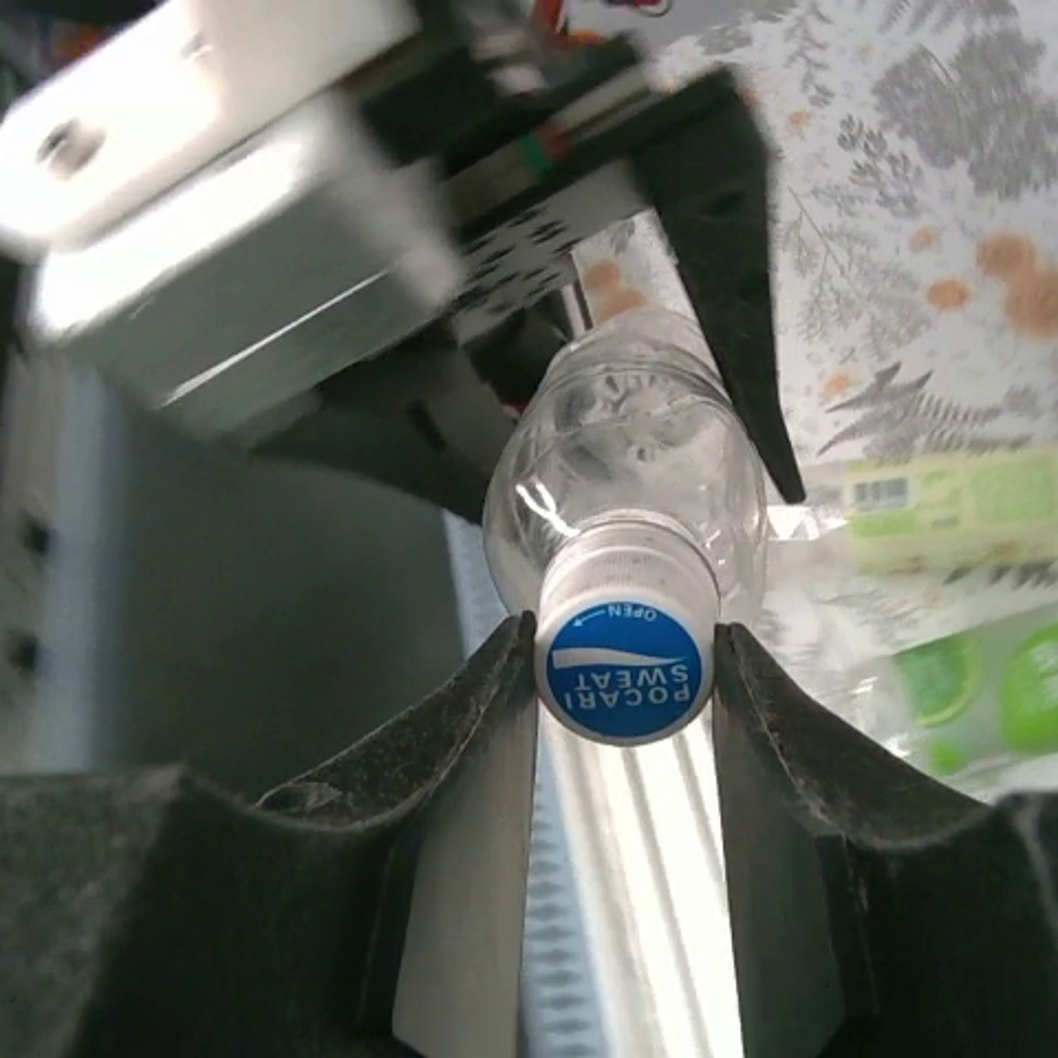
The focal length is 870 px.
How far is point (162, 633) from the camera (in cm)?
65.1
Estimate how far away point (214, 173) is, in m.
0.089
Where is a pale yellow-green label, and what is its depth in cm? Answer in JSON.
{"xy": [995, 508], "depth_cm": 38.8}
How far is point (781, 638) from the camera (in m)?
0.465
